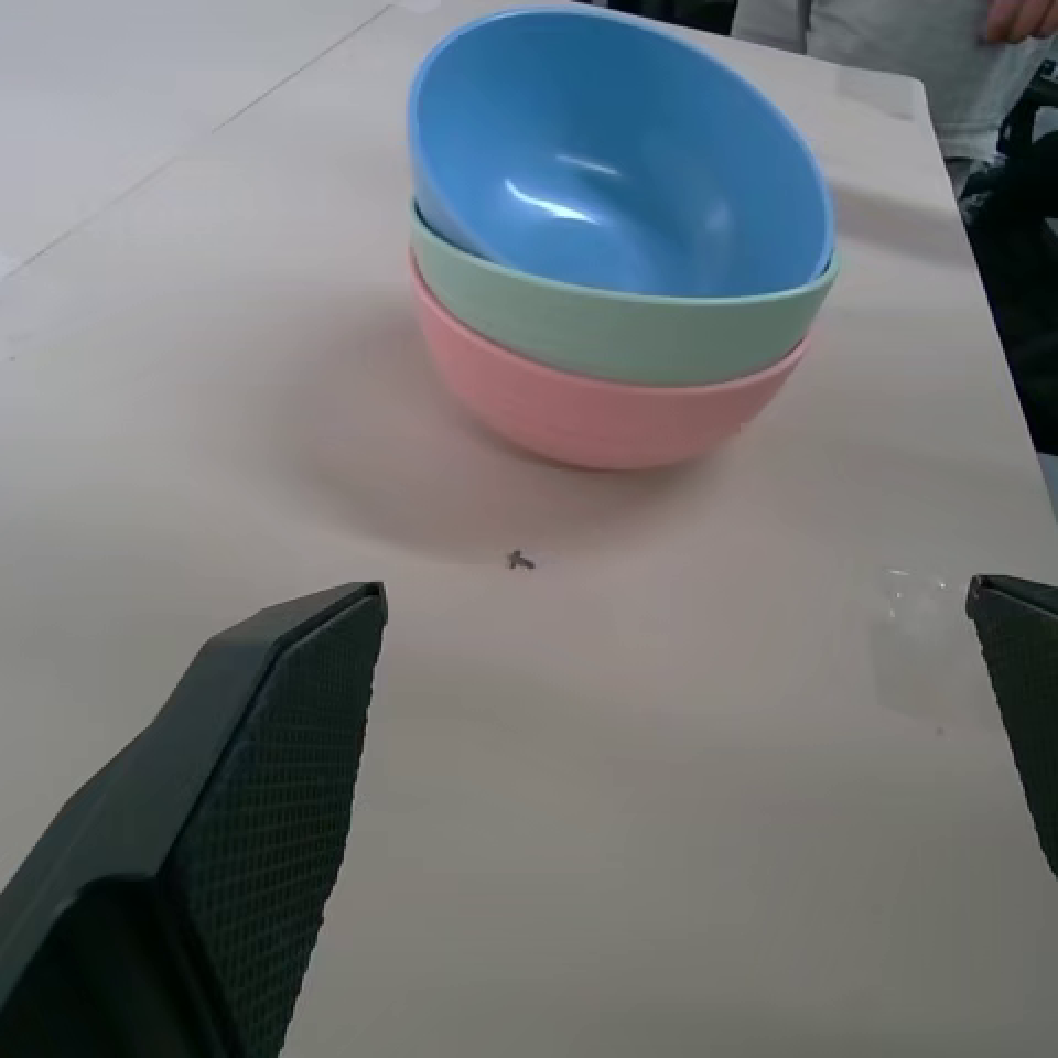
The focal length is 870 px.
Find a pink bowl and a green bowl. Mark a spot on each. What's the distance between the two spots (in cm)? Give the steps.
Pink bowl: at (600, 413), depth ≈ 24.2 cm
Green bowl: at (622, 320), depth ≈ 22.0 cm
Gap across the image ≈ 2.1 cm
Depth gap = 24.2 - 22.0 = 2.2 cm
Straight-line distance = sqrt(gap across the image^2 + depth gap^2) = sqrt(2.1^2 + 2.2^2) = 3.0 cm
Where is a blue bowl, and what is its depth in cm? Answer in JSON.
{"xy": [605, 162], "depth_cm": 32.8}
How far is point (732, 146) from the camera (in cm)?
30.7
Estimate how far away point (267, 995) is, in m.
0.067
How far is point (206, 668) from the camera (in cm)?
7.4
